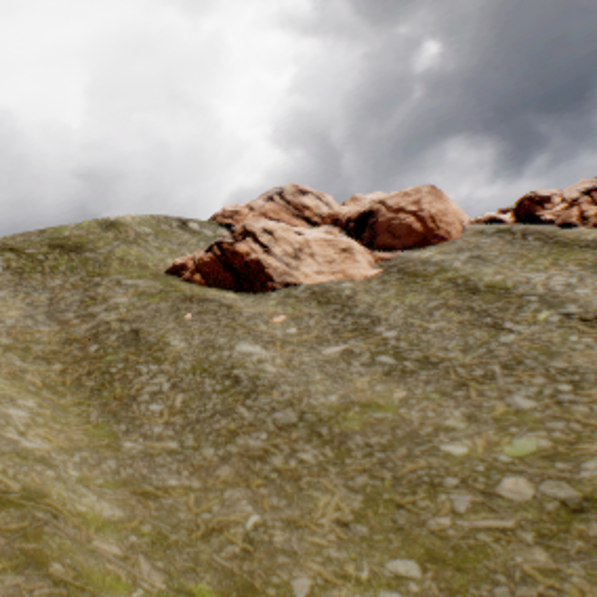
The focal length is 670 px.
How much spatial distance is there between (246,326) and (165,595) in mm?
24501

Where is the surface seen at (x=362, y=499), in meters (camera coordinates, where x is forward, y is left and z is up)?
(28.06, -2.16, -7.47)

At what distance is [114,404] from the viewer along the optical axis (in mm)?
36376

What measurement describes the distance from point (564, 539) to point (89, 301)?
38.9 meters

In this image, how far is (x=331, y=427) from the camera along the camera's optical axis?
32.7 meters

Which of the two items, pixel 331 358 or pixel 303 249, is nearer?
pixel 331 358

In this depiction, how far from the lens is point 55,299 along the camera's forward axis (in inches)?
2156

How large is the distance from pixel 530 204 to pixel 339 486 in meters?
41.5

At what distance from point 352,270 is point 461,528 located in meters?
30.6

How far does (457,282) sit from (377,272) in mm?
7638

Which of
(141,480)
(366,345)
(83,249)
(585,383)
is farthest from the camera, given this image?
(83,249)

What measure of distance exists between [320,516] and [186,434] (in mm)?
8791

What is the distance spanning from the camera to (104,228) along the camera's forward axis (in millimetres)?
71548

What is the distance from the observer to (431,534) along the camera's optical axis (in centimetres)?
2578

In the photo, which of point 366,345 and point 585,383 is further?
point 366,345

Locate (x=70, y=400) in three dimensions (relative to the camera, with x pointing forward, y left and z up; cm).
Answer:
(3726, 1291, -558)

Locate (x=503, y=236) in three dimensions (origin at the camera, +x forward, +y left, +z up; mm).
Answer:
(55301, -15415, 5236)

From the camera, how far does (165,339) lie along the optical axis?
144 feet

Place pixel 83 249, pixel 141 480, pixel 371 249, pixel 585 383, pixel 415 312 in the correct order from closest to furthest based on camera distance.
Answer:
pixel 141 480
pixel 585 383
pixel 415 312
pixel 371 249
pixel 83 249

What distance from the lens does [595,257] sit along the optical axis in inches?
1859

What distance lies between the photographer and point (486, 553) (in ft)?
80.9

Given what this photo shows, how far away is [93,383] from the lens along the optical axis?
39.3 m

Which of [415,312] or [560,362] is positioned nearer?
[560,362]
